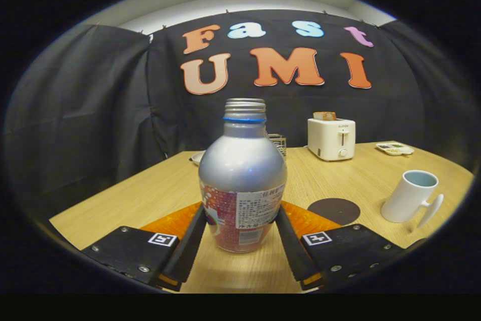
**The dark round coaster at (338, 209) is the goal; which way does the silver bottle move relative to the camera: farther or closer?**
Farther

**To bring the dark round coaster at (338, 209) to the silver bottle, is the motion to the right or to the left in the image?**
Left

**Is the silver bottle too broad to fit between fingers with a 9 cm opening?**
No

